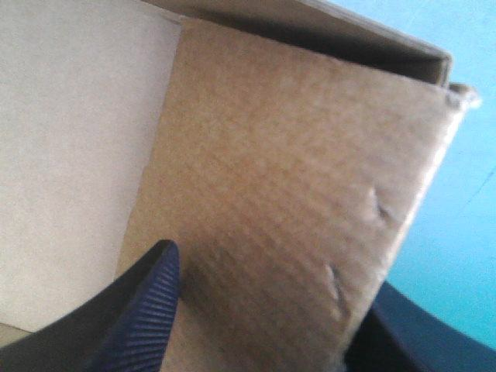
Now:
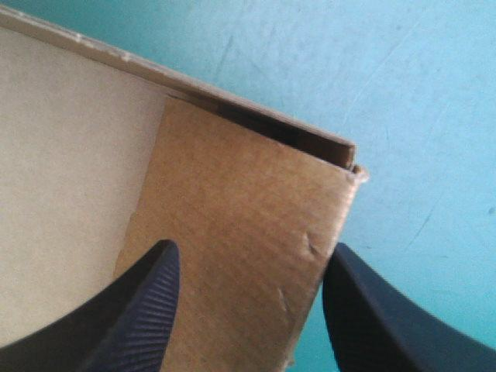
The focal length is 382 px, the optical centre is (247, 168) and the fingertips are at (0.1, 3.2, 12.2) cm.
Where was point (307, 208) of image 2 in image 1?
[376, 150]
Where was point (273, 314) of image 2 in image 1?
[319, 300]
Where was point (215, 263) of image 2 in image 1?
[240, 227]
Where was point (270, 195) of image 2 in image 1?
[320, 135]
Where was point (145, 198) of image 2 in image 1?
[158, 148]
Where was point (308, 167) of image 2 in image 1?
[381, 89]
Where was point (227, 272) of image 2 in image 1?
[255, 239]
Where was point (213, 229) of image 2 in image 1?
[238, 184]
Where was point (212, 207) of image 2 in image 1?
[238, 154]
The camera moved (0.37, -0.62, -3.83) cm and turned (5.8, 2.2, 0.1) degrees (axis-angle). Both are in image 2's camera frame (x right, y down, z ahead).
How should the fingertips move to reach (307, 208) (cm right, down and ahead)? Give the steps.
Match in image 1: (376, 150)
Lens distortion: small
Corrected for the turn = (376, 150) rotated by (-5.8, -2.2, -0.1) degrees = (360, 188)
Shift in x = 360 - 307 = 53 px
Pixels from centre = 360 - 247 = 113 px
Depth = (focal length · move right - pixels from centre · move ahead) / shift = (382 · 0.37 - 113 · (-3.83)) / 53 = (141.34 - (-432.79)) / 53 = 574.13 / 53 = 10.8 cm
Right of the camera = (x - centre x) · depth / focal length = (307 - 247) · 10.8 / 382 = 1.7 cm
Down from the camera = (y - centre y) · depth / focal length = (208 - 168) · 10.8 / 382 = 1.1 cm
From the fingertips = (right, down, depth) - fingertips = (1.7, 1.1, 10.8) - (0.1, 3.2, 12.2) = (1.6, -2.1, -1.4) cm
Between the fingers? no
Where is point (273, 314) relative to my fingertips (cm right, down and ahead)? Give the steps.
Match in image 1: (319, 300)
Lens distortion: small
Corrected for the turn = (319, 300) rotated by (-5.8, -2.2, -0.1) degrees = (307, 344)
Shift in x = 307 - 273 = 34 px
Pixels from centre = 307 - 247 = 60 px
Depth = (focal length · move right - pixels from centre · move ahead) / shift = (382 · 0.37 - 60 · (-3.83)) / 34 = (141.34 - (-229.8)) / 34 = 371.14 / 34 = 10.9 cm
Right of the camera = (x - centre x) · depth / focal length = (273 - 247) · 10.9 / 382 = 0.7 cm
Down from the camera = (y - centre y) · depth / focal length = (314 - 168) · 10.9 / 382 = 4.2 cm
From the fingertips = (right, down, depth) - fingertips = (0.7, 4.2, 10.9) - (0.1, 3.2, 12.2) = (0.6, 1.0, -1.3) cm
Between the fingers? yes
